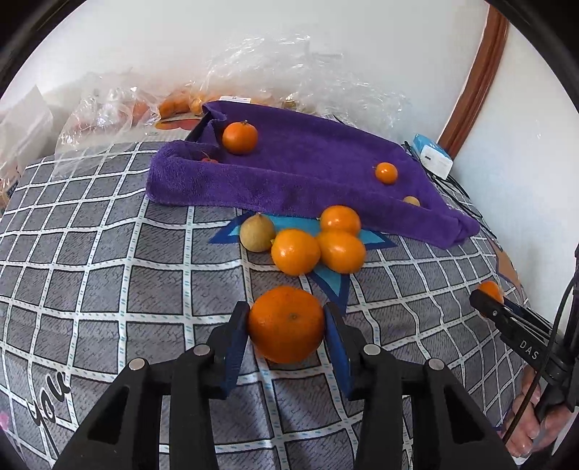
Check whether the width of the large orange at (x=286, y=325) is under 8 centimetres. yes
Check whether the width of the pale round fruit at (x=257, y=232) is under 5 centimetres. yes
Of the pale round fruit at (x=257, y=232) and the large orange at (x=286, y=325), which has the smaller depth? the large orange
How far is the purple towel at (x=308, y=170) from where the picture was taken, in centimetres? approximately 24.9 centimetres
